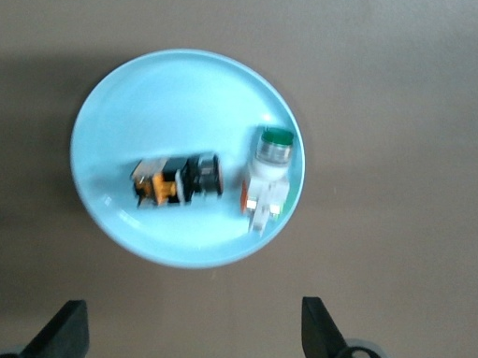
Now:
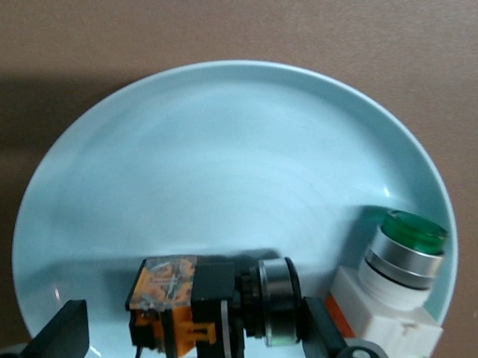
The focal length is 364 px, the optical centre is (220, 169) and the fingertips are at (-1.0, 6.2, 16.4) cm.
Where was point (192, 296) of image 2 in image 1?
[162, 169]
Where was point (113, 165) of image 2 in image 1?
[119, 108]
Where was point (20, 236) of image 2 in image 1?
[73, 146]
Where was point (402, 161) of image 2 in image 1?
[271, 100]
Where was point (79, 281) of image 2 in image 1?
[105, 171]
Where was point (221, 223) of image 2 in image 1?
[180, 138]
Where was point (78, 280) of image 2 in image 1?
[104, 170]
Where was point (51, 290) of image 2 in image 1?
[91, 175]
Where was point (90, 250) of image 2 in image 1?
[110, 154]
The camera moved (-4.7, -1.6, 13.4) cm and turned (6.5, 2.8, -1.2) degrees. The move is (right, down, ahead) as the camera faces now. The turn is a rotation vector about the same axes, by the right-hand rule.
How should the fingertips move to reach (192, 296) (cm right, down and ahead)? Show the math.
Match in image 1: (162, 169)
Lens distortion: small
Without the rotation = (162, 169) rotated by (-6.5, -2.8, 1.2) degrees = (143, 209)
Parallax in y = 209 - 296 = -87 px
Pixels from centre = 209 - 169 = 40 px
Depth = (focal length * move down - pixels from centre * move ahead) / parallax = (364 * (-1.6) - 40 * 13.4) / (-87) = (-582.4 - 536) / (-87) = -1118.4 / (-87) = 12.9 cm
Right of the camera = (x - centre x) * depth / focal length = (192 - 220) * 12.9 / 364 = -1.0 cm
Down from the camera = (y - centre y) * depth / focal length = (296 - 169) * 12.9 / 364 = 4.5 cm
From the fingertips = (right, down, depth) - fingertips = (-1.0, 4.5, 12.9) - (-1.0, 6.2, 16.4) = (0.0, -1.7, -3.5) cm
Between the fingers? no
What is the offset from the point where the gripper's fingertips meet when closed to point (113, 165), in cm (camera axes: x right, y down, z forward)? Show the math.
Match in image 1: (119, 108)
Lens distortion: small
Without the rotation = (119, 108) rotated by (-6.5, -2.8, 1.2) degrees = (102, 147)
Parallax in y = 147 - 165 = -18 px
Pixels from centre = 147 - 169 = -22 px
Depth = (focal length * move down - pixels from centre * move ahead) / parallax = (364 * (-1.6) - (-22) * 13.4) / (-18) = (-582.4 - (-294.8)) / (-18) = -287.6 / (-18) = 16.0 cm
Right of the camera = (x - centre x) * depth / focal length = (113 - 220) * 16.0 / 364 = -4.7 cm
Down from the camera = (y - centre y) * depth / focal length = (165 - 169) * 16.0 / 364 = -0.2 cm
From the fingertips = (right, down, depth) - fingertips = (-4.7, -0.2, 16.0) - (-1.0, 6.2, 16.4) = (-3.7, -6.4, -0.4) cm
Between the fingers? no
